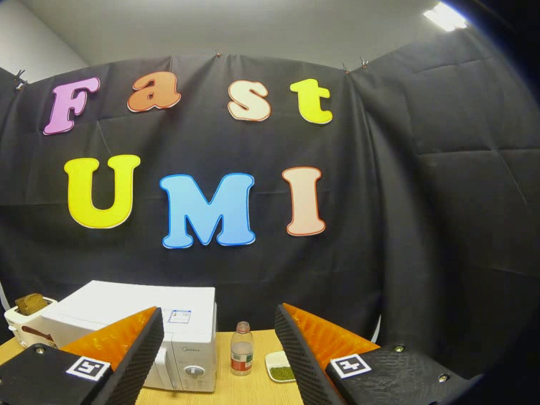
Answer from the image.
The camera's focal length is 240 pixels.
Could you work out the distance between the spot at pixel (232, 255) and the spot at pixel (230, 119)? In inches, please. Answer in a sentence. In the real scene, the spot at pixel (232, 255) and the spot at pixel (230, 119) are separated by 24.0 in, point to point.
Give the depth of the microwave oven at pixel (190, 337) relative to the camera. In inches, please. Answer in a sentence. The estimated depth of the microwave oven at pixel (190, 337) from the camera is 13.5 in.
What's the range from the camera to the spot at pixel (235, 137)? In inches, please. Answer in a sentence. Looking through the camera, the spot at pixel (235, 137) is about 34.2 in away.
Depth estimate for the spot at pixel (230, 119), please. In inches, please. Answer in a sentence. Looking through the camera, the spot at pixel (230, 119) is about 34.2 in away.
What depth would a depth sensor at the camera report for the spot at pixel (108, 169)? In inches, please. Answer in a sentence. The estimated depth of the spot at pixel (108, 169) from the camera is 27.9 in.
